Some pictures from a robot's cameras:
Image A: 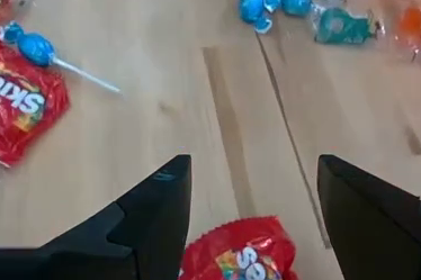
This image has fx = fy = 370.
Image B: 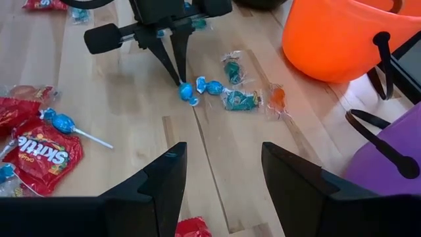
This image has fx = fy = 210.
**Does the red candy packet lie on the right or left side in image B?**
left

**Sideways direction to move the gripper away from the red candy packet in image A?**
right

